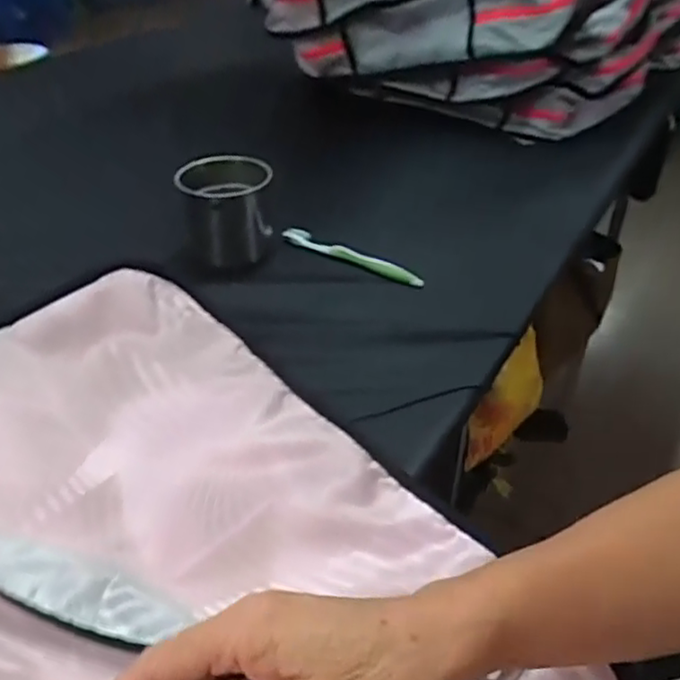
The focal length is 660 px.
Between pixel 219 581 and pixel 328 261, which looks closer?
pixel 219 581

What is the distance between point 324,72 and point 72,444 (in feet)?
3.169

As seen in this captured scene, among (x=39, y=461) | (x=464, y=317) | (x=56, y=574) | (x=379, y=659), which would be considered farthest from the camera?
(x=464, y=317)

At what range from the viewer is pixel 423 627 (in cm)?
26.7

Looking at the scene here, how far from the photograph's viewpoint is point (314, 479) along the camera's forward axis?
0.452m

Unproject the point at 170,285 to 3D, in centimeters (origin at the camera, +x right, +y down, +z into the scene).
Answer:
(-14.5, -4.6, 56.8)

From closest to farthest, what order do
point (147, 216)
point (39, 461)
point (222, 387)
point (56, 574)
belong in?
point (56, 574)
point (39, 461)
point (222, 387)
point (147, 216)

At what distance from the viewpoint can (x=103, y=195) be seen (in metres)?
0.751

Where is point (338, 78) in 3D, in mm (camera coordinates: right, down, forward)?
(-3, -487, 1239)

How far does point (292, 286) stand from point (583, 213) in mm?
728

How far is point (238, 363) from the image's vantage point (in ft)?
1.690

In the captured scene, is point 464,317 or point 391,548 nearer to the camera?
point 391,548

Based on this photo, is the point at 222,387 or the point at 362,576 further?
the point at 222,387

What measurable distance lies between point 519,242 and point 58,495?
973mm

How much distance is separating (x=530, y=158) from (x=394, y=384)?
0.702 metres

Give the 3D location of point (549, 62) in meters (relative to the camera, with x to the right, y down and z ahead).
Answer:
(0.324, -0.429, 1.031)

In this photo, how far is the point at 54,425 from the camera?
0.476m

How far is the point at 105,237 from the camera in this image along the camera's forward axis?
76.9 cm

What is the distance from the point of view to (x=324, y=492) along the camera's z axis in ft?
1.460

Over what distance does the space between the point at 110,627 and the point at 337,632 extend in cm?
16.1

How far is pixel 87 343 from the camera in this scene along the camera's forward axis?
0.523 m

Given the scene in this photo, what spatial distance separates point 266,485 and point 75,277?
452 millimetres

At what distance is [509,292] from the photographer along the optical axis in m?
1.259
